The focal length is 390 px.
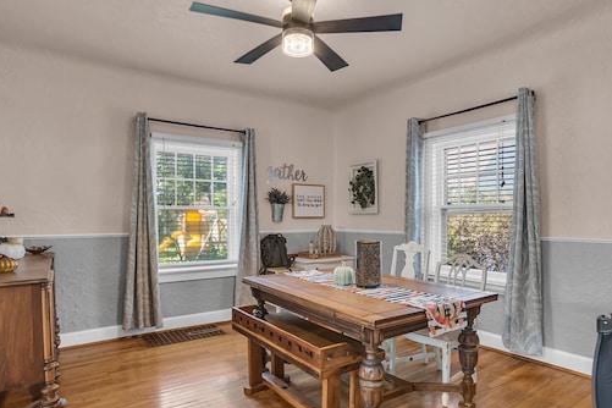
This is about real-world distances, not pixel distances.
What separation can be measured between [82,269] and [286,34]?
2842 millimetres

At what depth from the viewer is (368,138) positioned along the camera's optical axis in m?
4.73

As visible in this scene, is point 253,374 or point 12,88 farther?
point 12,88

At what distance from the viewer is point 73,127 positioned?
371 cm

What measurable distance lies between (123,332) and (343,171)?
10.1ft

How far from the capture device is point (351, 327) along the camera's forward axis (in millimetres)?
1918

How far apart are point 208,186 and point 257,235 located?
76 cm

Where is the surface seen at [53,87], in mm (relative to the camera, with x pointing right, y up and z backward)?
(-2216, 1020, -3628)

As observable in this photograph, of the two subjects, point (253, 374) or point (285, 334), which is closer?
point (285, 334)

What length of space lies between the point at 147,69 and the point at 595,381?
4188mm

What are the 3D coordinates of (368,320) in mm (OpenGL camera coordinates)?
(284, -529, -1739)

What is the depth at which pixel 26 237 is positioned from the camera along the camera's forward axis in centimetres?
348

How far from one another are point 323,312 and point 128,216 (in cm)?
266

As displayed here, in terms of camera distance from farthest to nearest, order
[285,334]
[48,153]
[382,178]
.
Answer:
[382,178] > [48,153] > [285,334]

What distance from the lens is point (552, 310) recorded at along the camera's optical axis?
2.95m

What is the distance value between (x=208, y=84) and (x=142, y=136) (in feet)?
3.03

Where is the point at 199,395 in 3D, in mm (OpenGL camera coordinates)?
(-706, -1278, -2601)

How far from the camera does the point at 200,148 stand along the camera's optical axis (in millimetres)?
4352

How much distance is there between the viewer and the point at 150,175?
3.88 metres

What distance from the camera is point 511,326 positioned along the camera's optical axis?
3.09 m

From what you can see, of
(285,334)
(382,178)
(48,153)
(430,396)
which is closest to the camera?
(285,334)

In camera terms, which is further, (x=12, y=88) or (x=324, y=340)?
(x=12, y=88)

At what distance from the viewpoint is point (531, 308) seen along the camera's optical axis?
2967 mm
